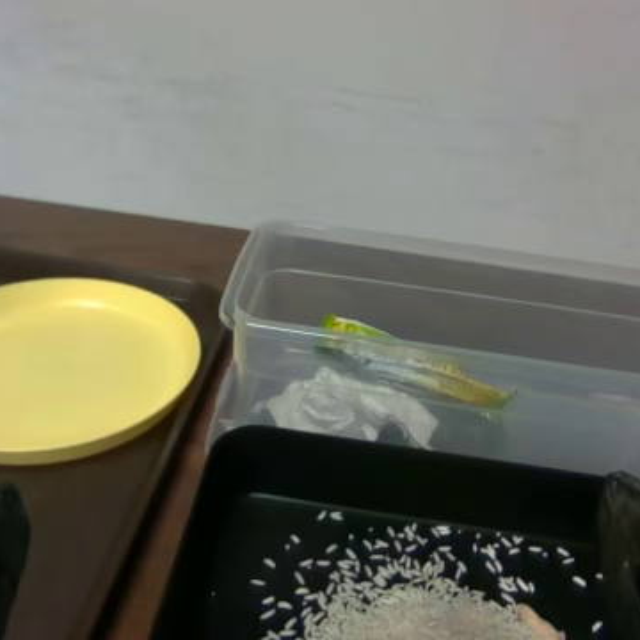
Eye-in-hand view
In the left-right direction, how far is the black tray at (287, 473) from the fingers? Use a full sentence.
Answer:
In the left-right direction, the black tray at (287, 473) is displaced from the claw by 0.007 m left.
In the left-right direction, how far is the yellow plate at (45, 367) from the fingers? Use a full sentence.
Answer:
In the left-right direction, the yellow plate is displaced from the claw by 0.168 m left.
Determine if the end effector, advanced 0.49 m along its pointing direction, would still be short of the yellow plate. (Y/N)
Answer:
N.
